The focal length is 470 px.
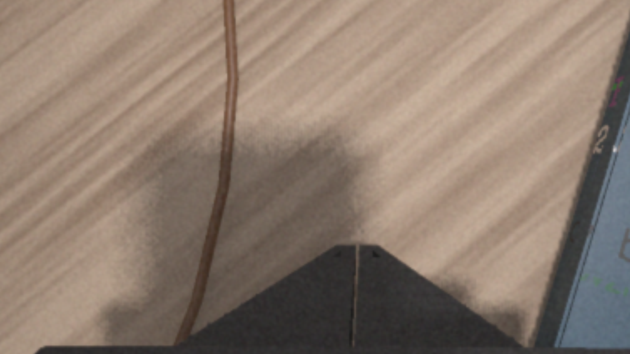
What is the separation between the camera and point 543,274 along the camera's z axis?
0.14m

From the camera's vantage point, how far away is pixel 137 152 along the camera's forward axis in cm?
15.2

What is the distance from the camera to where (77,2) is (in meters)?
0.15

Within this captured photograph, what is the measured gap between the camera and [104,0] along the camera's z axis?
0.504 ft

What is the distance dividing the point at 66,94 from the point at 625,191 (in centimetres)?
16.6

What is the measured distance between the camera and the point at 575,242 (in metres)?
0.13

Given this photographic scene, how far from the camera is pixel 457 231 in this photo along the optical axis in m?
0.14

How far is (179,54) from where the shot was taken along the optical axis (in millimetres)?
150

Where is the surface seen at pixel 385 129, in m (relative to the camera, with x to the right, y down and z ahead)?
(0.022, -0.015, 0.142)

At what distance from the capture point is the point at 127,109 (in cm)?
15.3

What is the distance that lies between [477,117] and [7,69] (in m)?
0.14

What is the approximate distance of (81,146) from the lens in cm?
15.4

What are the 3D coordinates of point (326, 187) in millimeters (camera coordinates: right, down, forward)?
(4, 3, 144)

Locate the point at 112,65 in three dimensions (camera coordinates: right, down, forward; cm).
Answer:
(-6.1, -3.5, 15.3)
